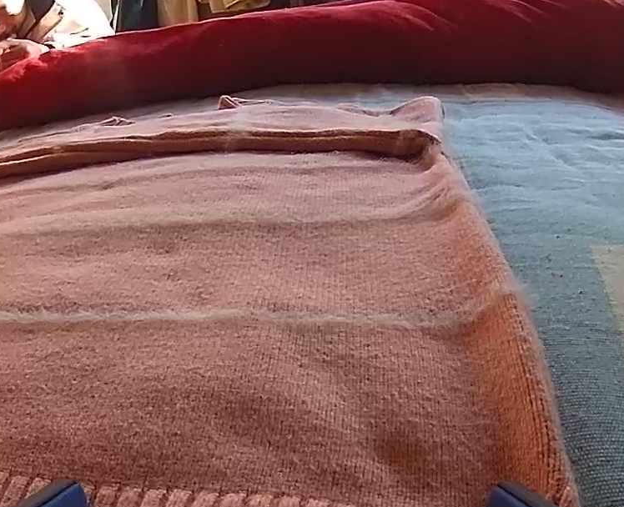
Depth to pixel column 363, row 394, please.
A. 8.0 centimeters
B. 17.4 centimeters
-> B
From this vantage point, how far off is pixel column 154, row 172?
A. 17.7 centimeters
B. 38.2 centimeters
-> B
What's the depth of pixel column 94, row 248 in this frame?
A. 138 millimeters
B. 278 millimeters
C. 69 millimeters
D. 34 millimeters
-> B
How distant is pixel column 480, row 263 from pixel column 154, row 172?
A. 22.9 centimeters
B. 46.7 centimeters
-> A
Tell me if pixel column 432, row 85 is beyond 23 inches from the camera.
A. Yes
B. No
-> A
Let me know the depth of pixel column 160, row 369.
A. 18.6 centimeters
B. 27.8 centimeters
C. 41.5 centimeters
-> A
